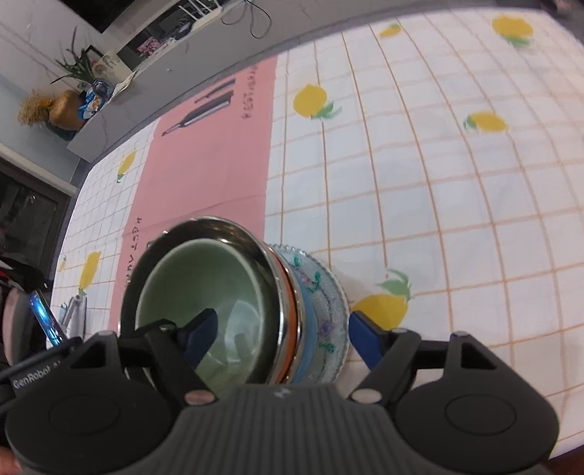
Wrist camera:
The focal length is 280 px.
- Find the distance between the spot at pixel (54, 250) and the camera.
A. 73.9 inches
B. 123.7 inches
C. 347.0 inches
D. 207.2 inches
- A
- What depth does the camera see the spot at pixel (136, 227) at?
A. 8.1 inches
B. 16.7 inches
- B
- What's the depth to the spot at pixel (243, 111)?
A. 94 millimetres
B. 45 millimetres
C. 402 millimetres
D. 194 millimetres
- C
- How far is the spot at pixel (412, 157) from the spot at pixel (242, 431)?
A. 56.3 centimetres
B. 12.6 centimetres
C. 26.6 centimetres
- C
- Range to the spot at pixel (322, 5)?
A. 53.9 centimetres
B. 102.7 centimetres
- B
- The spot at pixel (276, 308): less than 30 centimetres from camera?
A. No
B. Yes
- B
